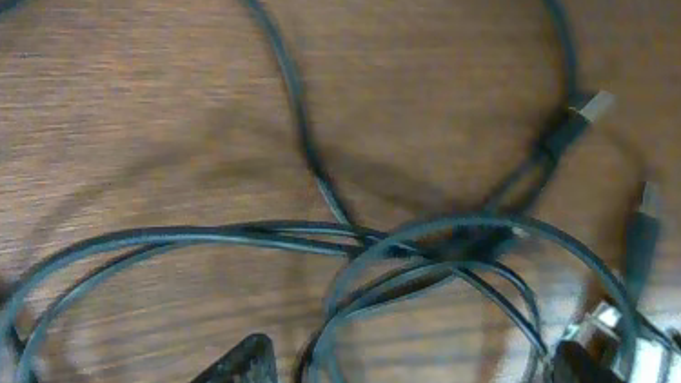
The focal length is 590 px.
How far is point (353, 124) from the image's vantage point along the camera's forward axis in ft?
0.639

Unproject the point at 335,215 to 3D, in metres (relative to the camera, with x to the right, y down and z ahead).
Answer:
(-0.001, 0.008, 0.196)

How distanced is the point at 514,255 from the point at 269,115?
3.84 inches

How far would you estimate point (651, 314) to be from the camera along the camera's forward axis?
0.705 ft

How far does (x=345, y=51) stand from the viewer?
0.192 metres

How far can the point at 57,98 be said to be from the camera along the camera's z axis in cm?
18.4

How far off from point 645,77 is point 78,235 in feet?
0.654

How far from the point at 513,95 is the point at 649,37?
0.060 m

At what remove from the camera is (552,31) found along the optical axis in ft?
0.655

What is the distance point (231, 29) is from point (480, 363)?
0.141m

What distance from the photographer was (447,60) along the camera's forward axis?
196 mm

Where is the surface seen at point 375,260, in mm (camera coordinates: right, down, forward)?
(12, 23, 199)

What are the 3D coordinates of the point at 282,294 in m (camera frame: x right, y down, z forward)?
(-0.018, 0.033, 0.197)

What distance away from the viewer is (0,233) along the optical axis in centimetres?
18.6

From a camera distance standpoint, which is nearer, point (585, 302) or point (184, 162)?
point (184, 162)

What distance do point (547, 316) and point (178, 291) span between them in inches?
4.99

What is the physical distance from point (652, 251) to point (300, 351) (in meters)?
0.135

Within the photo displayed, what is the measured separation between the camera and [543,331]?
0.210 meters

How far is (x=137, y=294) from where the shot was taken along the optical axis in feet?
0.631
